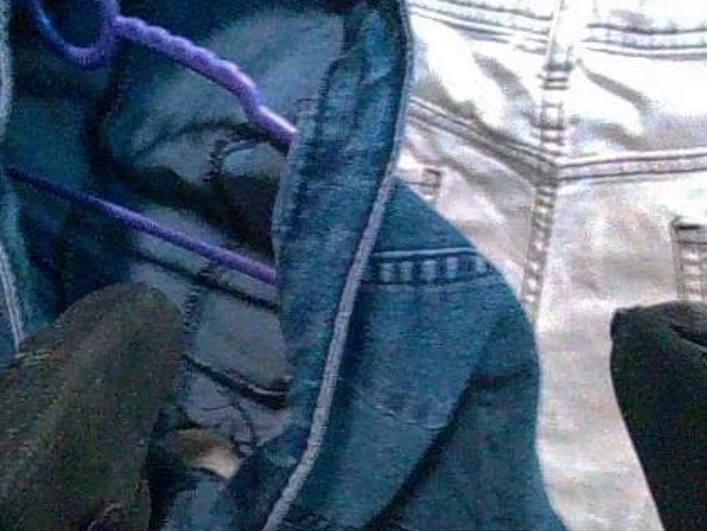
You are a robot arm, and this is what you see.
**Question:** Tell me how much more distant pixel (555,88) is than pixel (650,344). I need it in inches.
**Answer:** 7

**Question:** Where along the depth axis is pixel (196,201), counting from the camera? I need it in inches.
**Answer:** 10

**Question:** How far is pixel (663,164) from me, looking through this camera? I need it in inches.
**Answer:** 11

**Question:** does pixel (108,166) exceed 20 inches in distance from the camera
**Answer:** Nope.

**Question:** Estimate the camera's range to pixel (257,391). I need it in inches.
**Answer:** 10

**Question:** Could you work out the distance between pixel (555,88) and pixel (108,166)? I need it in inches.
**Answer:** 7

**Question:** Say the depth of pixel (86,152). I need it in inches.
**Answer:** 10

